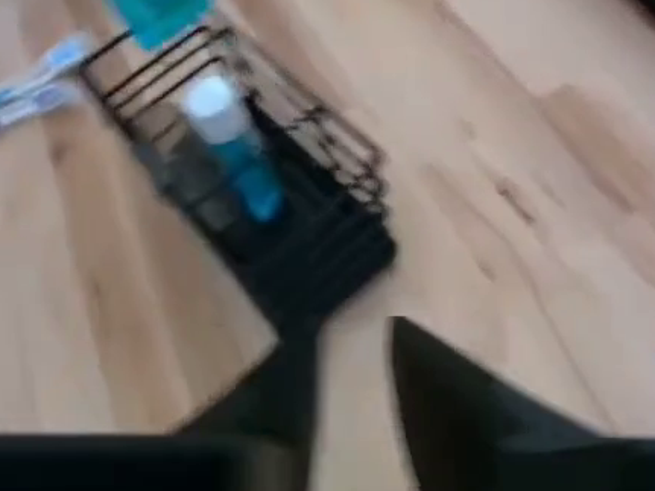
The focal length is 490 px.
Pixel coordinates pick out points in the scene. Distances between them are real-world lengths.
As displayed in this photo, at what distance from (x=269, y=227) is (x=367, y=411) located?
11.7cm

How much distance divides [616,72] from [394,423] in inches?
9.83

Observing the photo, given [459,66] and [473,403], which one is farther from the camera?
[459,66]

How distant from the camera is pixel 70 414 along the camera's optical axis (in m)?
0.272

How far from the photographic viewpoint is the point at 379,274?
27.8cm

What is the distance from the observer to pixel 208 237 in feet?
0.968

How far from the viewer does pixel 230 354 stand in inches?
10.72

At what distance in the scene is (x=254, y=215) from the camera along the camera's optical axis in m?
0.288

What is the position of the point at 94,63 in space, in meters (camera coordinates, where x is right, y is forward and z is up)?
(-0.187, 0.389, 0.146)

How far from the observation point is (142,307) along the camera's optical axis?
0.293 meters

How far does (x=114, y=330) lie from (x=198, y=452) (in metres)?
0.283

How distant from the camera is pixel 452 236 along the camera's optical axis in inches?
11.06

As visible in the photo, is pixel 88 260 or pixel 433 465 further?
pixel 88 260

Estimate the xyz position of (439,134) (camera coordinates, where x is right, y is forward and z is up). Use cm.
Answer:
(7.0, 31.0, 6.9)

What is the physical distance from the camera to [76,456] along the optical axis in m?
0.035

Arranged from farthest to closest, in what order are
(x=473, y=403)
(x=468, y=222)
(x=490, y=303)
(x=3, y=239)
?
(x=3, y=239), (x=468, y=222), (x=490, y=303), (x=473, y=403)

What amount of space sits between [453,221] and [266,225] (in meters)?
0.108

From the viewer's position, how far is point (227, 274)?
293 millimetres

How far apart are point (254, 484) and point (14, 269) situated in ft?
1.127

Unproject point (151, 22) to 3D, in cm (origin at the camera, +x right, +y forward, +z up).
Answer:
(-6.5, 17.9, 8.2)

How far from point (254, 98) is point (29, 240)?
0.183 m

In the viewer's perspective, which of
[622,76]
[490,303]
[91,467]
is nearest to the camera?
[91,467]

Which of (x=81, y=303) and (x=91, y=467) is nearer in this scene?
(x=91, y=467)
